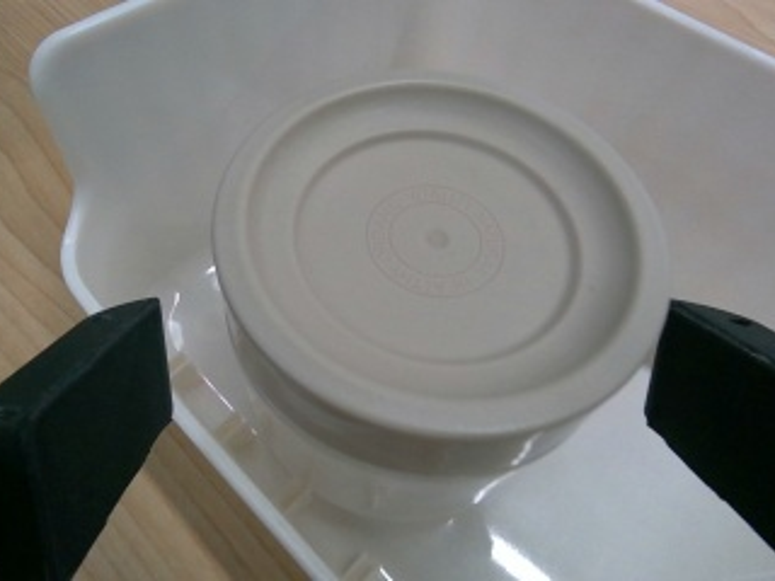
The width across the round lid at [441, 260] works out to seven centimetres.
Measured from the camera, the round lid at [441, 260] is nine centimetres away.
